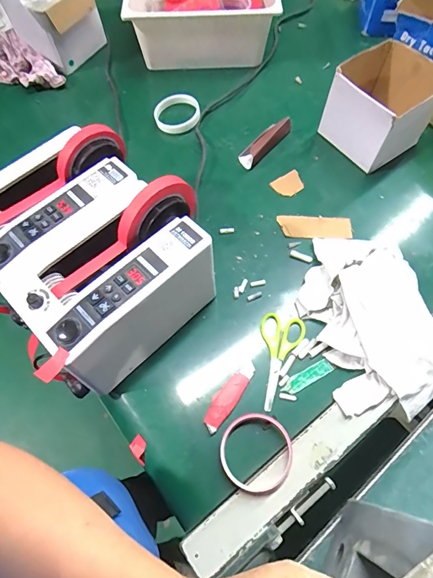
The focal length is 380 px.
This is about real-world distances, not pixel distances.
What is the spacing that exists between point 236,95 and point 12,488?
2.385 ft

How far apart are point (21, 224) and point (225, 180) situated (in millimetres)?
339

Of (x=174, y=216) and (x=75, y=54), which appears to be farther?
(x=75, y=54)

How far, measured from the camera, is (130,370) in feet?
1.63

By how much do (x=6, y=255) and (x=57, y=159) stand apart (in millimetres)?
141

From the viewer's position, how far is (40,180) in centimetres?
51.2

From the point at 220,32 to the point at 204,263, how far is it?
1.784 ft

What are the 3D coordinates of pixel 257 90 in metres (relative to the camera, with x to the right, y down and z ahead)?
(0.080, -0.388, 0.745)

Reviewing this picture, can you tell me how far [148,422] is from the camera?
1.585 ft

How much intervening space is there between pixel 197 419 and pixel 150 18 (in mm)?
690

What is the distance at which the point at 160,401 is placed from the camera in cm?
49.3

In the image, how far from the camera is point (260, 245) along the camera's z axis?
59.6cm

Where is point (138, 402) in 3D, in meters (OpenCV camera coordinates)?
(-0.101, 0.148, 0.494)

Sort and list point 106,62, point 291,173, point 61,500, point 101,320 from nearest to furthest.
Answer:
point 61,500 → point 101,320 → point 291,173 → point 106,62

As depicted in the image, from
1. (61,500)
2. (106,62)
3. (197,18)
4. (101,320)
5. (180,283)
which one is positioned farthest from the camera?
(106,62)

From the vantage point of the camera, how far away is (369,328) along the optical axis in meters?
0.48

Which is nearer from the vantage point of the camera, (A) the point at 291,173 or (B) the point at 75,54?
(A) the point at 291,173

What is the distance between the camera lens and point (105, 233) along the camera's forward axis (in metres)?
0.45

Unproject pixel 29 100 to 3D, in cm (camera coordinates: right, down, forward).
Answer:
(-37.9, -38.3, 77.3)

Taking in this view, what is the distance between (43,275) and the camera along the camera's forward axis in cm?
42.2

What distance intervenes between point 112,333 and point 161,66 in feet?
2.01

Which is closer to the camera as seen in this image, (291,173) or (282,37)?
(291,173)

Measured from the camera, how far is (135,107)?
0.73 metres
